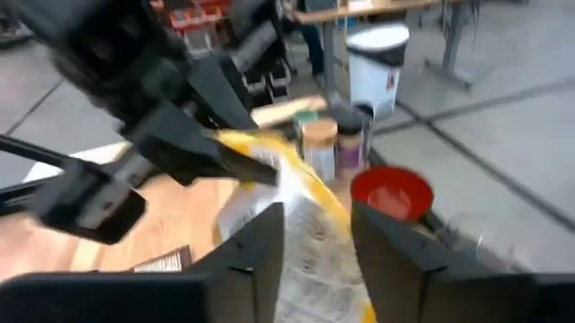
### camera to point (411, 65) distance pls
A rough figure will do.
3051 millimeters

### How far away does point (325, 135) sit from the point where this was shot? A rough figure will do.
456 millimeters

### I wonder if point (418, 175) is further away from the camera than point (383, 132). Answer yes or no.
No

